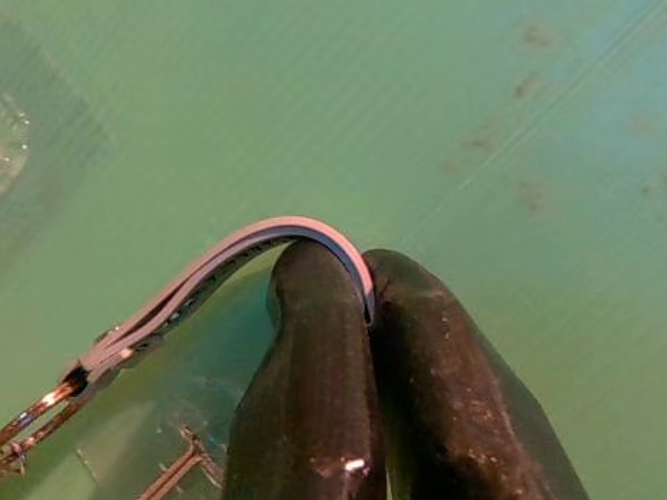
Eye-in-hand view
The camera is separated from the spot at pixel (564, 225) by 103 mm.
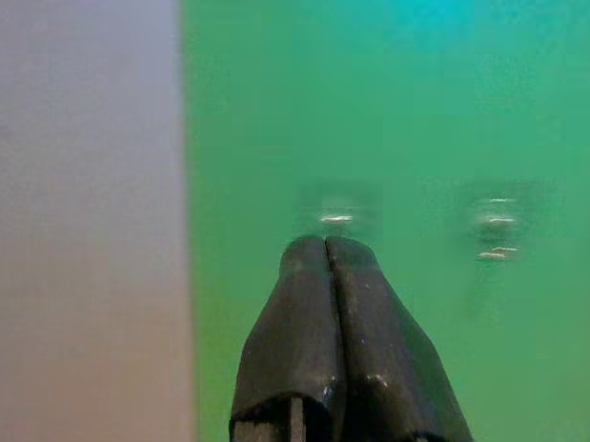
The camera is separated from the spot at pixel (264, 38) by 226 mm.
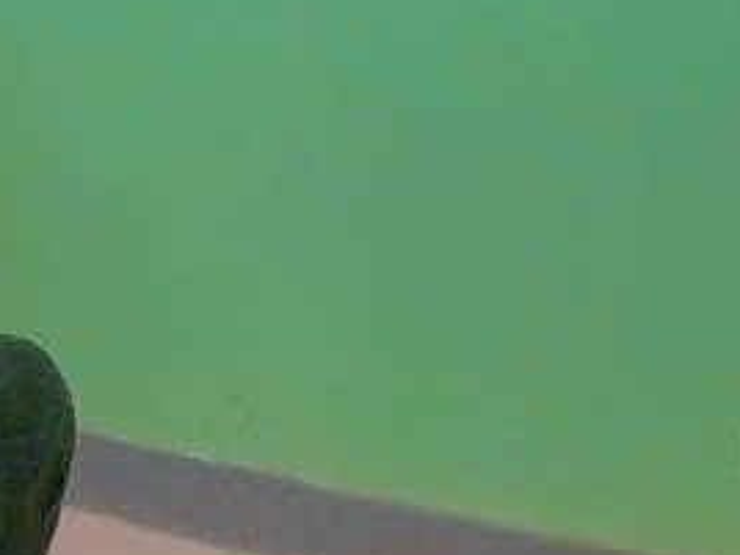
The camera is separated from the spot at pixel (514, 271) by 352 mm.
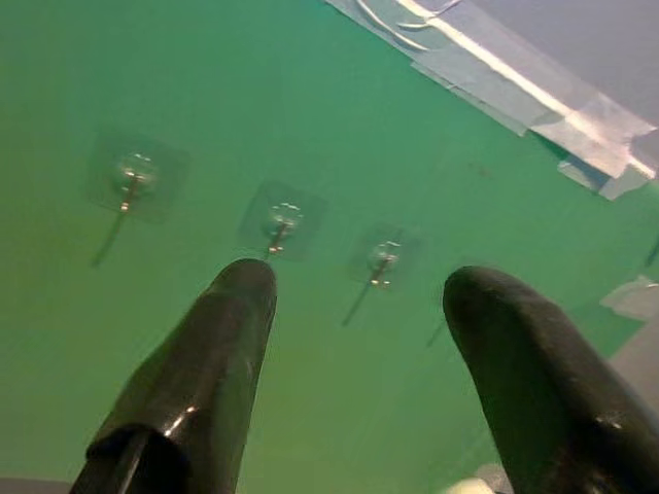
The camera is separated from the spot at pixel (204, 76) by 252 mm.
